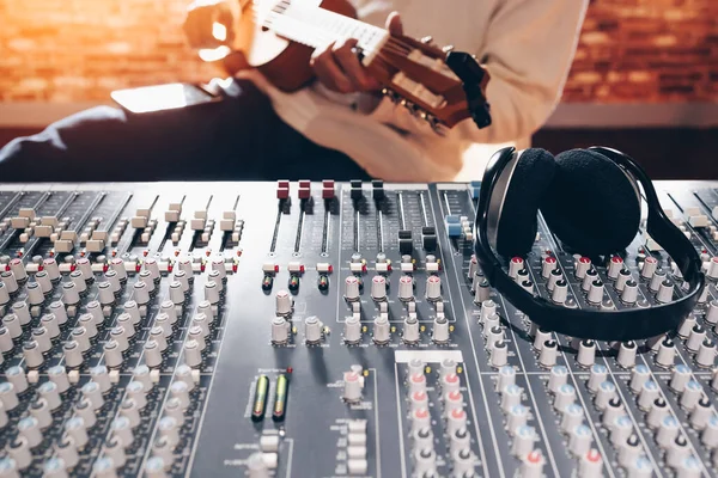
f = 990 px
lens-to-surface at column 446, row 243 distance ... 0.80m.
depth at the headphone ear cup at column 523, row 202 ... 0.73m.
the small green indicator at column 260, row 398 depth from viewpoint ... 0.63m.
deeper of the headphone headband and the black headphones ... The black headphones.
